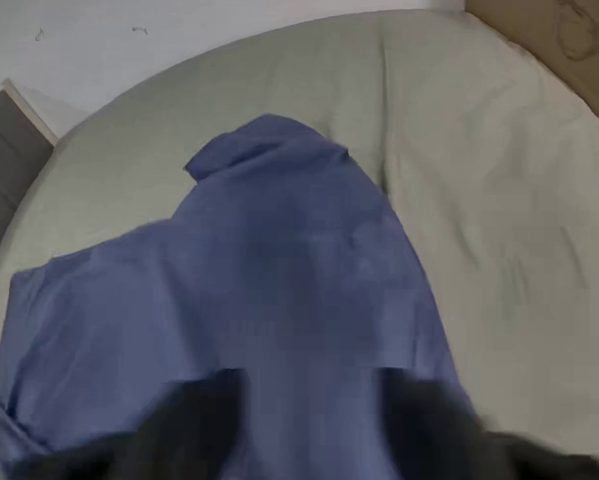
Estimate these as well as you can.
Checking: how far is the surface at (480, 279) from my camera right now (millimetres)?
171mm
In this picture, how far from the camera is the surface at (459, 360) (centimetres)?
14.8cm
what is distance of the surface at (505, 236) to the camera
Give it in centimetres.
18.3cm
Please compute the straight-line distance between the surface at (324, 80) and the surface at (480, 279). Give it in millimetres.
342mm
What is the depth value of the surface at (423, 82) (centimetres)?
31.7cm
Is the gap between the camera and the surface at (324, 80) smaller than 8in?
No
